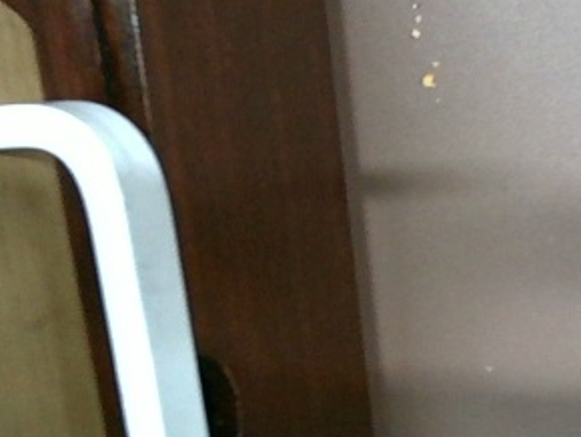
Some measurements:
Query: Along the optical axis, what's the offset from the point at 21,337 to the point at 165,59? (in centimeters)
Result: roughly 3.7 cm
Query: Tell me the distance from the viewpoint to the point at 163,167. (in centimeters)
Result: roughly 18.3 cm
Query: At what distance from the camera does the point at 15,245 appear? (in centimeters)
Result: roughly 14.8 cm
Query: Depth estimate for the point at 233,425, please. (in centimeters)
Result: roughly 20.5 cm
